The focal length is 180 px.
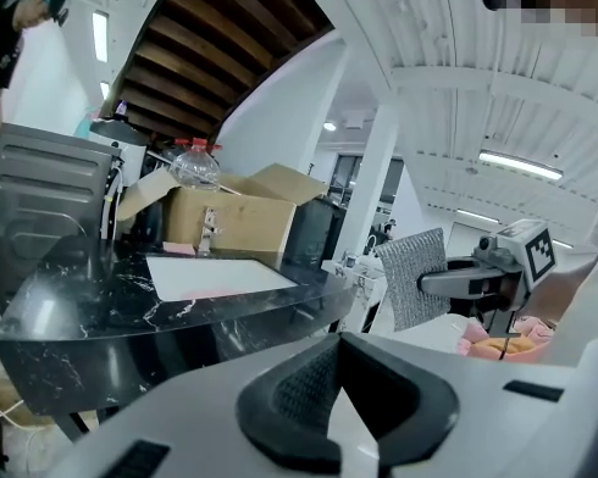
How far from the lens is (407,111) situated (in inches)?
74.15

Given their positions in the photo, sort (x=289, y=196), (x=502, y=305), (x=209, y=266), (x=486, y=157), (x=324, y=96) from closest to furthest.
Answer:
1. (x=502, y=305)
2. (x=209, y=266)
3. (x=289, y=196)
4. (x=324, y=96)
5. (x=486, y=157)

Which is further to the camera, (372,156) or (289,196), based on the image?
(372,156)

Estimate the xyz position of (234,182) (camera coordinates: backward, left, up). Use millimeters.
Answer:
(-1274, 456, 394)

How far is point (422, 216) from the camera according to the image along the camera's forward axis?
4.690m

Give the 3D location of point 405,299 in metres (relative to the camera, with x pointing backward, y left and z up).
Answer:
(-0.190, -0.125, -0.074)

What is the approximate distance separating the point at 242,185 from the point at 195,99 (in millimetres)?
1427

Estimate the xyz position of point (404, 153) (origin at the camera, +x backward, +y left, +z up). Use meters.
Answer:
(-2.767, -1.831, 1.571)

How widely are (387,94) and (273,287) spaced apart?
2.240 meters

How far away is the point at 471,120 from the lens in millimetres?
1400

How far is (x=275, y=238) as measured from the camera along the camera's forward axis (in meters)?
1.020

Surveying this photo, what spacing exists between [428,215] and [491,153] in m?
3.610

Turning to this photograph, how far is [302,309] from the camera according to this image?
51.2cm

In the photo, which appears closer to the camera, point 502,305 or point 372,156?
point 502,305

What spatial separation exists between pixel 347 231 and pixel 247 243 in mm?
1253

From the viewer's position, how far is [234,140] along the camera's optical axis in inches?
77.63

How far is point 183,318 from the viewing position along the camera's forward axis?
11.83 inches

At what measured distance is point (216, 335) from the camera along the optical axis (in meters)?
0.326

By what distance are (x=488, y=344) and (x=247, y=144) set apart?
2.941 m

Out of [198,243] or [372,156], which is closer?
[198,243]

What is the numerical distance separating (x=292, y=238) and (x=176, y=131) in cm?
209.3

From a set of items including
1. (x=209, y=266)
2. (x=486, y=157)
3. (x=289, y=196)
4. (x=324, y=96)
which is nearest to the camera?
(x=209, y=266)

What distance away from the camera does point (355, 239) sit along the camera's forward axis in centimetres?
183.8
